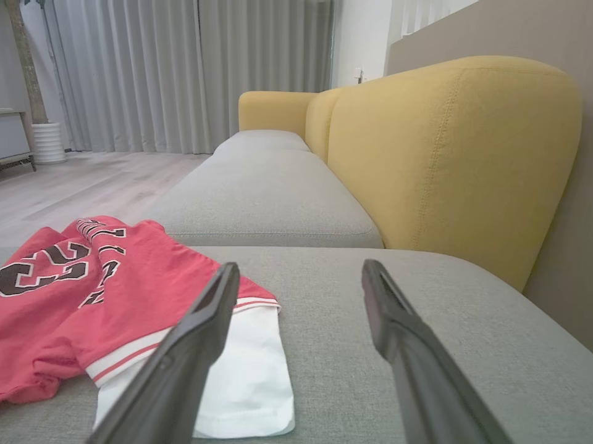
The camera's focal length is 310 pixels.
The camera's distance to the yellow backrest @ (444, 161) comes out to 56.6 centimetres.
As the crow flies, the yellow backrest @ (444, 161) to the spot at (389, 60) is 136.4 centimetres.
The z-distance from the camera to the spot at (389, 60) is 168.3 centimetres.
